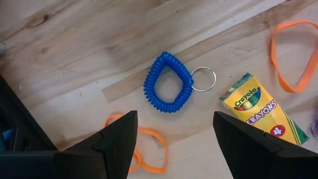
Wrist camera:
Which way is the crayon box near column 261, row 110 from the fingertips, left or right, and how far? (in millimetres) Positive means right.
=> 84
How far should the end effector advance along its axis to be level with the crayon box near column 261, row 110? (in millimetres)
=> 37
